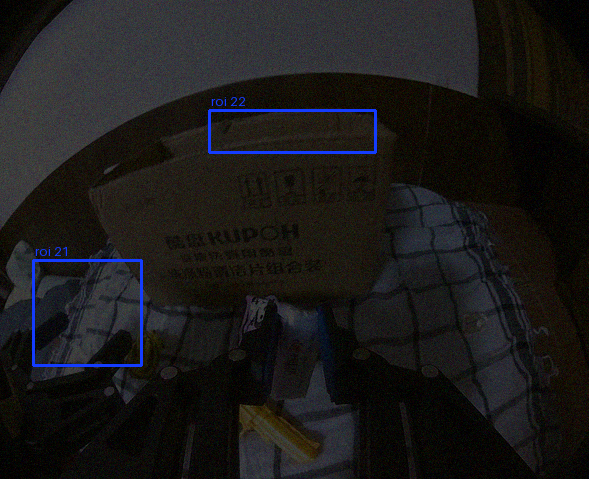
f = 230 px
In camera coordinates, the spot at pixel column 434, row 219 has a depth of 277 millimeters.
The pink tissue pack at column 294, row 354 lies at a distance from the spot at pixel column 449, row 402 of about 79 millimeters.
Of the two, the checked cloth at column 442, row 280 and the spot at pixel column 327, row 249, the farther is the checked cloth at column 442, row 280.
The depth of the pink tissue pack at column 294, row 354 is 109 millimeters.
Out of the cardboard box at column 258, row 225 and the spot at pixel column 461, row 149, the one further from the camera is the spot at pixel column 461, row 149.
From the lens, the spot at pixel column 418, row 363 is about 153 millimeters away.
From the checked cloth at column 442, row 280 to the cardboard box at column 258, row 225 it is 196 millimeters.
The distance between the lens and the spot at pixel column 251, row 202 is 136 millimeters.
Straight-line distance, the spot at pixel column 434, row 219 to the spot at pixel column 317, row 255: 216 millimeters.
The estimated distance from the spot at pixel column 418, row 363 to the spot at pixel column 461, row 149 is 350 millimeters.
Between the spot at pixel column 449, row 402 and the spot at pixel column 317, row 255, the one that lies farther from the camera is the spot at pixel column 317, row 255.
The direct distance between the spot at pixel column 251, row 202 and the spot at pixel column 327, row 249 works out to 64 millimeters.
